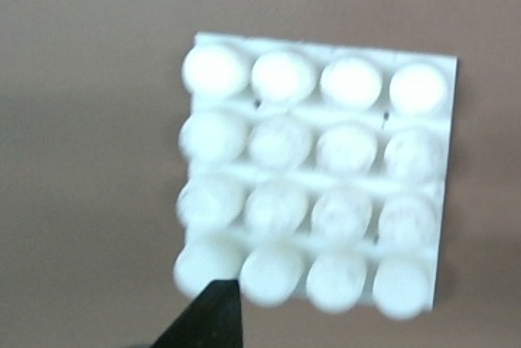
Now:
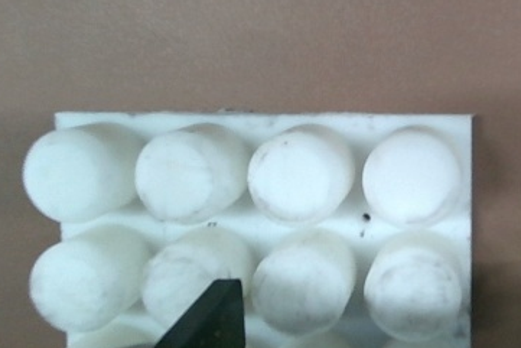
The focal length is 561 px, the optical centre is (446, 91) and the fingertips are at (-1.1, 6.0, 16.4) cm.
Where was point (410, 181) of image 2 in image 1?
[417, 89]
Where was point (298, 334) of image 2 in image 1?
[341, 179]
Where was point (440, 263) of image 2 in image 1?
[431, 142]
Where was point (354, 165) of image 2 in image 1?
[383, 81]
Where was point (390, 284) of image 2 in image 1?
[400, 151]
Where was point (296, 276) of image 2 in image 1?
[344, 143]
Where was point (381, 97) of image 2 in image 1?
[403, 42]
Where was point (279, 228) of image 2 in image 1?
[332, 117]
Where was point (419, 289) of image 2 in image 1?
[417, 157]
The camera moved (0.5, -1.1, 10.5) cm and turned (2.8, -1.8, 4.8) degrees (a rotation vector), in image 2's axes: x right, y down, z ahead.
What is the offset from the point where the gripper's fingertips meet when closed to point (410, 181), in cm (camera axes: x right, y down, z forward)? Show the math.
Match in image 1: (417, 89)
Lens distortion: small
Corrected for the turn = (417, 89) rotated by (-2.8, 1.8, -4.8) degrees = (436, 118)
Shift in y = 118 - 181 = -63 px
Pixels from centre = 118 - 91 = 27 px
Depth = (focal length × move down - pixels from centre × move ahead) / shift = (561 × (-1.1) - 27 × 10.5) / (-63) = (-617.1 - 283.5) / (-63) = -900.6 / (-63) = 14.3 cm
Right of the camera = (x - centre x) × depth / focal length = (410 - 446) × 14.3 / 561 = -0.9 cm
Down from the camera = (y - centre y) × depth / focal length = (181 - 91) × 14.3 / 561 = 2.3 cm
Offset = (right, down, depth) - fingertips = (-0.9, 2.3, 14.3) - (-1.1, 6.0, 16.4) = (0.2, -3.7, -2.1) cm
Would closing now pinch that exact spot? no
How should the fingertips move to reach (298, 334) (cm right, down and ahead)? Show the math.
Match in image 1: (341, 179)
Lens distortion: small
Corrected for the turn = (341, 179) rotated by (-2.8, 1.8, -4.8) degrees = (367, 215)
Shift in y = 215 - 334 = -119 px
Pixels from centre = 215 - 91 = 124 px
Depth = (focal length × move down - pixels from centre × move ahead) / shift = (561 × (-1.1) - 124 × 10.5) / (-119) = (-617.1 - 1302) / (-119) = -1919.1 / (-119) = 16.1 cm
Right of the camera = (x - centre x) × depth / focal length = (298 - 446) × 16.1 / 561 = -4.2 cm
Down from the camera = (y - centre y) × depth / focal length = (334 - 91) × 16.1 / 561 = 7.0 cm
Offset = (right, down, depth) - fingertips = (-4.2, 7.0, 16.1) - (-1.1, 6.0, 16.4) = (-3.1, 1.0, -0.3) cm
Would closing now pinch that exact spot? maybe
